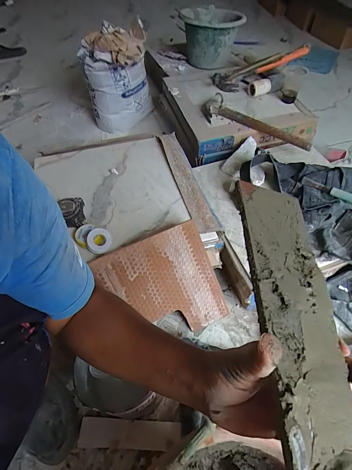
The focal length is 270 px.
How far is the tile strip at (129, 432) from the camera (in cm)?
50.2
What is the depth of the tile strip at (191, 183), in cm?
71.3
